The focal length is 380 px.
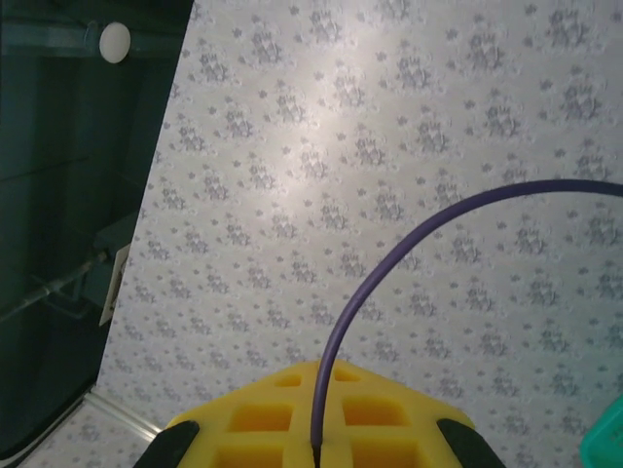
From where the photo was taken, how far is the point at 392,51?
0.484m

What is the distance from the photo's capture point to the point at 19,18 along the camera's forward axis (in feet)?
5.922

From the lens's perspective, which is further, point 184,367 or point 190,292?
point 184,367

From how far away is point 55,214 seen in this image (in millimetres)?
3117

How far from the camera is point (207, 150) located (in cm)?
60.6

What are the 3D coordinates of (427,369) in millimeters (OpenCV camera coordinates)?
(200, 233, 658)

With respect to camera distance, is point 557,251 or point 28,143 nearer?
point 557,251

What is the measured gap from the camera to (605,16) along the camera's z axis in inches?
16.43

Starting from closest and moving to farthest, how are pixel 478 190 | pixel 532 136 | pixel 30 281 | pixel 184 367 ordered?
pixel 532 136 → pixel 478 190 → pixel 184 367 → pixel 30 281

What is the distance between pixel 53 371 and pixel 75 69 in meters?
2.589

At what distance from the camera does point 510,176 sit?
0.505 meters

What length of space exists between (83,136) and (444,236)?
3285 mm

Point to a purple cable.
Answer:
(341, 331)

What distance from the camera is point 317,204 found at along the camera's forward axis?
0.593 metres

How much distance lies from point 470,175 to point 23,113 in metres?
3.098

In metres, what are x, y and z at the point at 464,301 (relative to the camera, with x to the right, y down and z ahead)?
(0.237, 0.105, 0.591)

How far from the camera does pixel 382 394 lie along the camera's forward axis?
0.239ft

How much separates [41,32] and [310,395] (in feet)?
8.316
